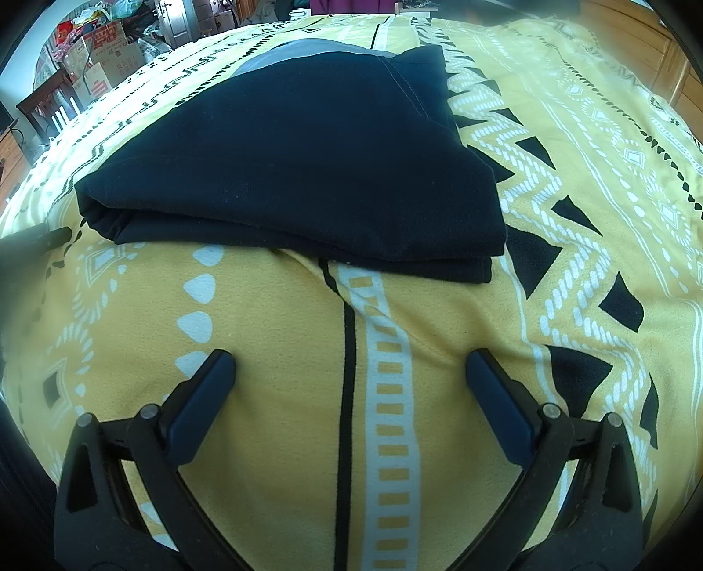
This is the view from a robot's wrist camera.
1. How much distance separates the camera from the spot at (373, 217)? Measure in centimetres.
Depth: 10.2cm.
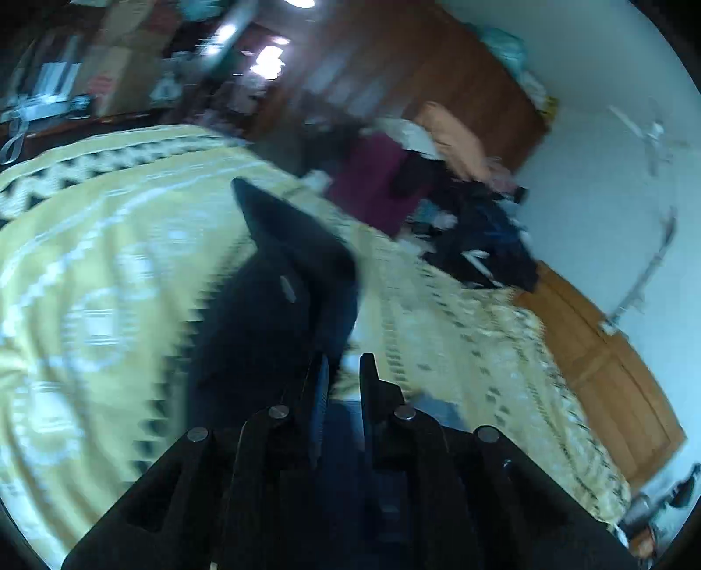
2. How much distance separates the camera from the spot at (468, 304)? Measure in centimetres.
Depth: 121.6cm.
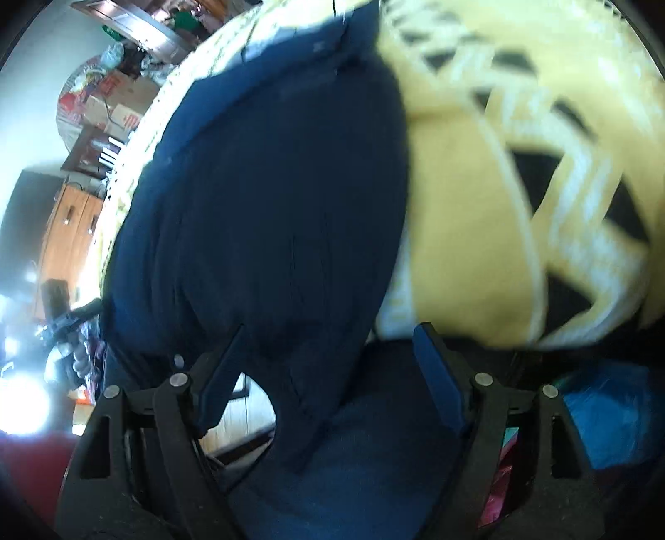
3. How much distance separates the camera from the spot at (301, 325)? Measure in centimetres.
Depth: 14.4cm.
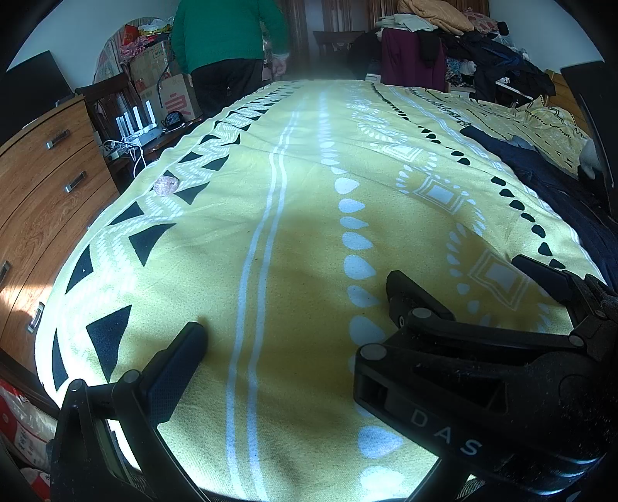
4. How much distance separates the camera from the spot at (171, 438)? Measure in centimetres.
Depth: 7.7cm.
